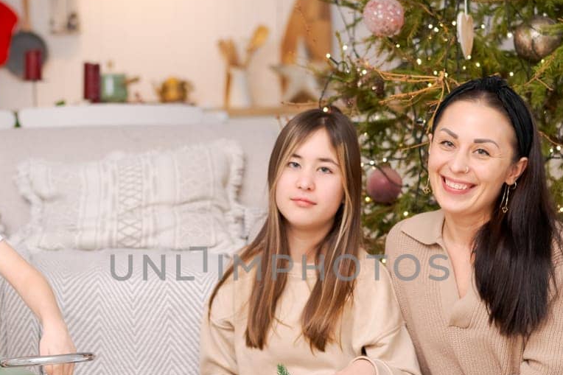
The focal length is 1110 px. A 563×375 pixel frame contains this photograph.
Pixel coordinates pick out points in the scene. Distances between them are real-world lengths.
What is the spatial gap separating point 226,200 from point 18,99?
2.55 metres

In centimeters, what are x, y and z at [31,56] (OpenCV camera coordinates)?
(-108, -56, 480)

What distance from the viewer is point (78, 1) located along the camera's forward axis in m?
5.00

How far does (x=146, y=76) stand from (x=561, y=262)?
137 inches

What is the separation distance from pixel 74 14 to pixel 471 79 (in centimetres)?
312

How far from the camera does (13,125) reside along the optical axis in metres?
3.82

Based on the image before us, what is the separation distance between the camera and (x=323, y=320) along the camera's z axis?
5.66ft

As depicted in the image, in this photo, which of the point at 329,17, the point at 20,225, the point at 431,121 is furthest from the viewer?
the point at 329,17

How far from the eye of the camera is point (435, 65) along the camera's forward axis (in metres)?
2.15

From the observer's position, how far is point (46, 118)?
371 centimetres

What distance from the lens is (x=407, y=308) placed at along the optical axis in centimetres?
180

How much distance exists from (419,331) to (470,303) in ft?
0.36

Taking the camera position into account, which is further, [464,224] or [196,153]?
[196,153]

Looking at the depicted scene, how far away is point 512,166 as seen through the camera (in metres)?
1.74

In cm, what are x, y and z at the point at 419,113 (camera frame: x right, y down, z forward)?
(27, -15, 222)

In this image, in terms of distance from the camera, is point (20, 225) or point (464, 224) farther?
point (20, 225)

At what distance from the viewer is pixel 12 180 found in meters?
2.75

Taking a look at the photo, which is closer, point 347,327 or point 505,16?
point 347,327

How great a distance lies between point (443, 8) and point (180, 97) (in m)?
2.63

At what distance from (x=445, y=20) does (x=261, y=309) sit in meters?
0.77

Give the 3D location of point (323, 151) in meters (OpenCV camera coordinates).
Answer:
(0.07, -0.06, 1.76)

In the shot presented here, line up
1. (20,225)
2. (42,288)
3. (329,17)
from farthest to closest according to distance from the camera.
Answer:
(329,17) → (20,225) → (42,288)

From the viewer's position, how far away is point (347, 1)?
7.83ft
